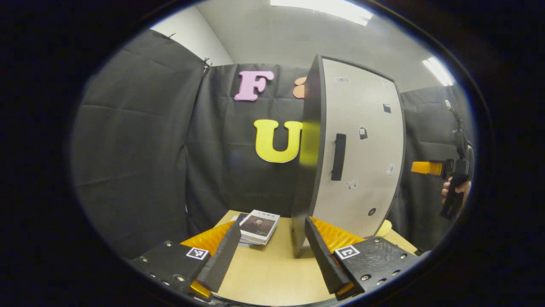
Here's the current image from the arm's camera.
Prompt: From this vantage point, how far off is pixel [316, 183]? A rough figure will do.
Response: About 39 cm.

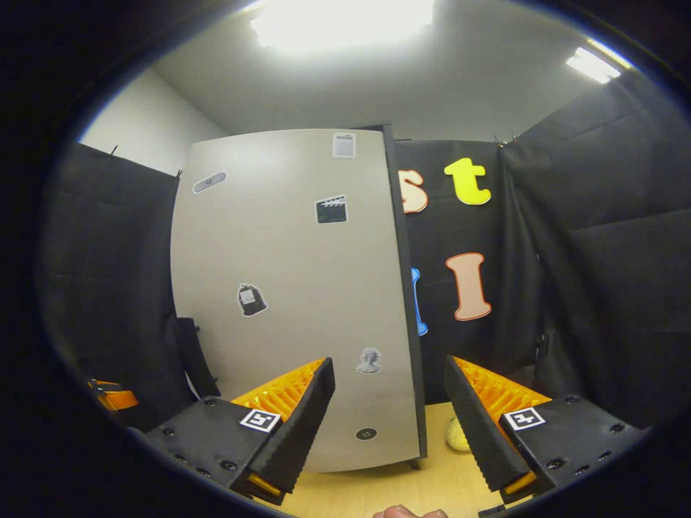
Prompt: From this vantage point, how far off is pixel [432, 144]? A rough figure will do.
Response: About 91 cm.

